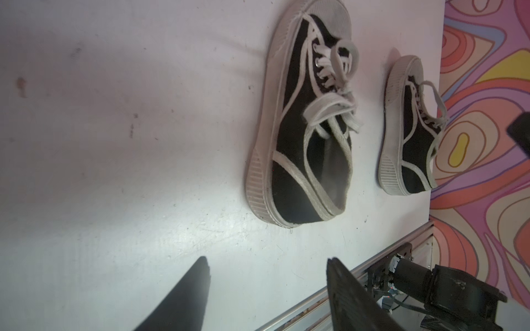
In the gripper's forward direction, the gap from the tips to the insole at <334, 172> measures 3.5 in.
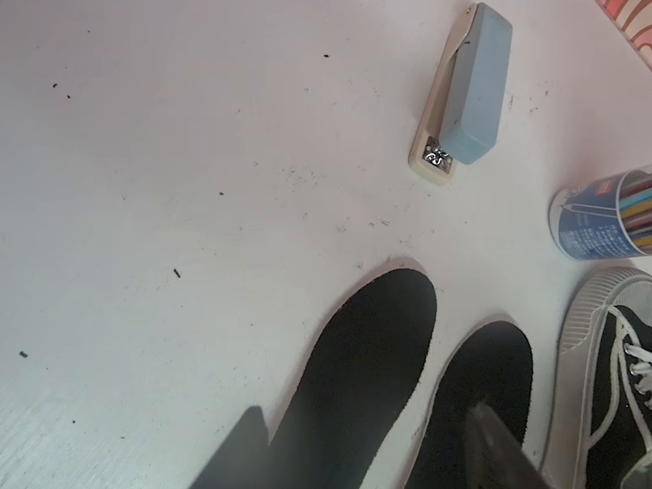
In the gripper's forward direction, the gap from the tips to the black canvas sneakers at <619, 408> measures 5.6 in.
